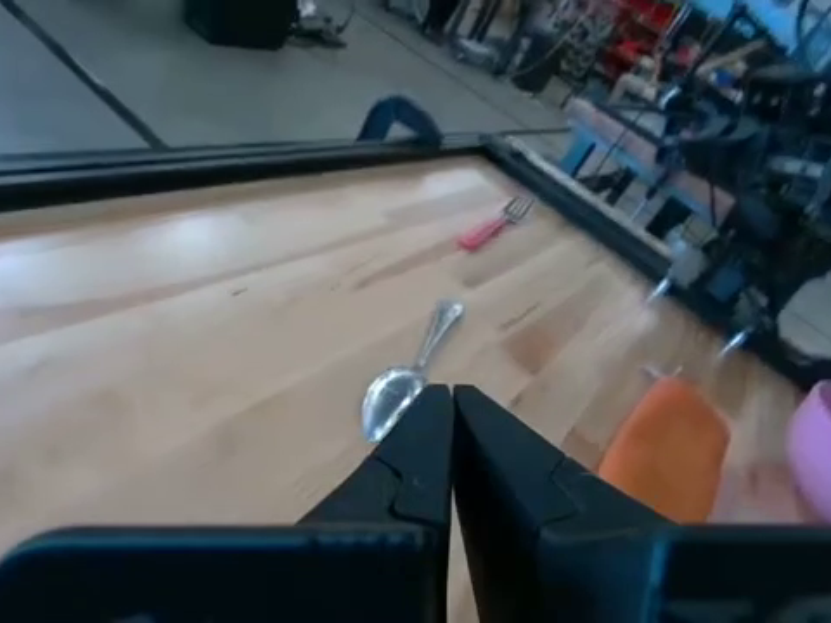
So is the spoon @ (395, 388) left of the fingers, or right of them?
left
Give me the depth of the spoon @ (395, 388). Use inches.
13.6
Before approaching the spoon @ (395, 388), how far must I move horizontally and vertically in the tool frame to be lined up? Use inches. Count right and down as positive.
-0.8, 4.1
